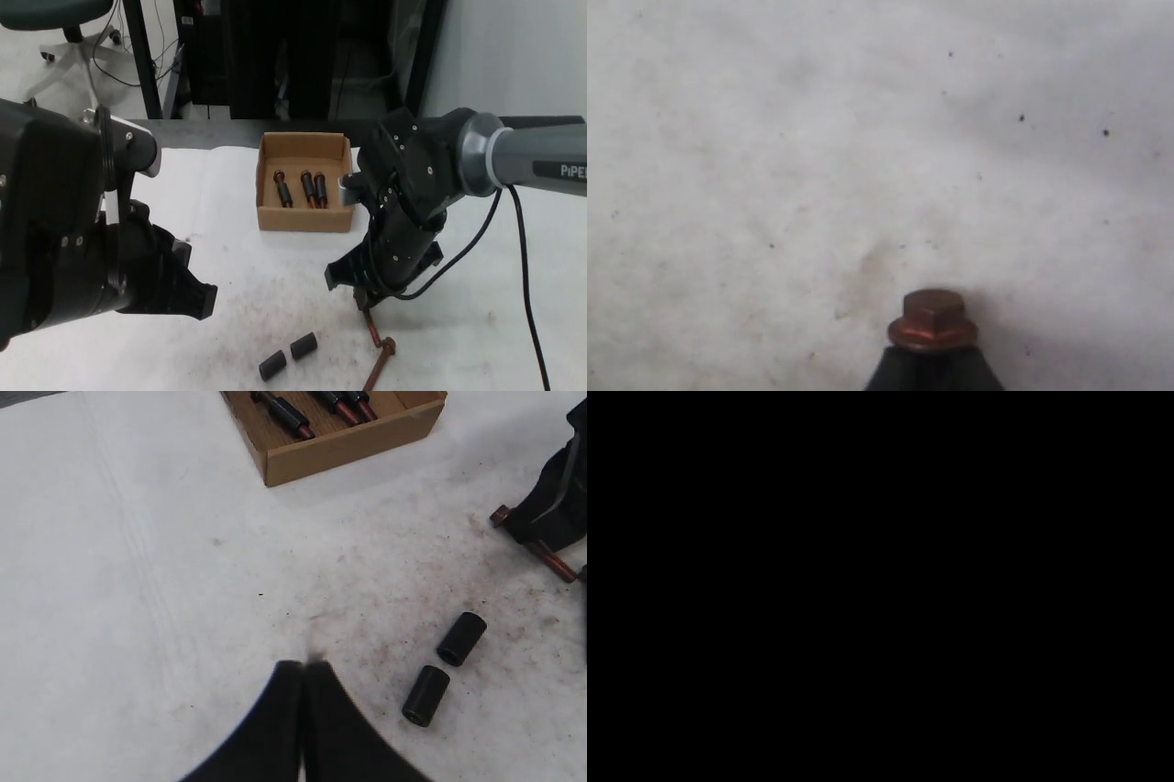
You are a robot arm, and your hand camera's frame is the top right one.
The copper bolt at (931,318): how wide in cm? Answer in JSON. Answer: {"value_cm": 1.6}
